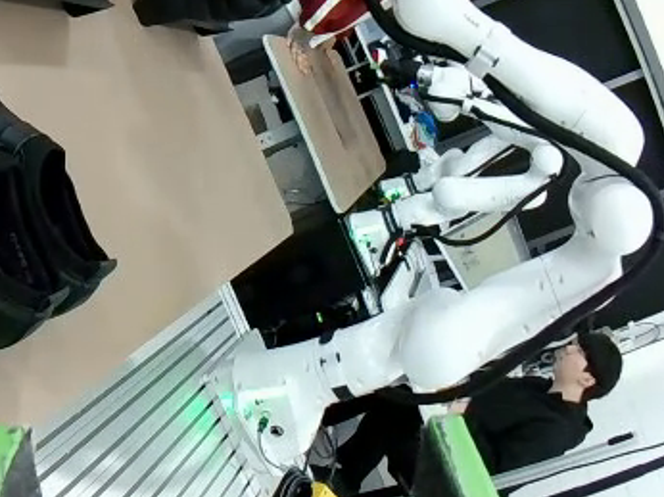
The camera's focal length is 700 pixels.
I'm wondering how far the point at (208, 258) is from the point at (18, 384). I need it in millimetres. Approximately 422 millimetres
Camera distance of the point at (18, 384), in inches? Approximately 19.7 inches
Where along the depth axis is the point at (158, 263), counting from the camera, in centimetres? Approximately 77.6 centimetres
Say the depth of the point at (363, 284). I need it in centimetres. Approximately 215.2 centimetres
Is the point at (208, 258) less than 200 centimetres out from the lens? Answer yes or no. Yes
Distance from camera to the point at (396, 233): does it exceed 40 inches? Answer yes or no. Yes
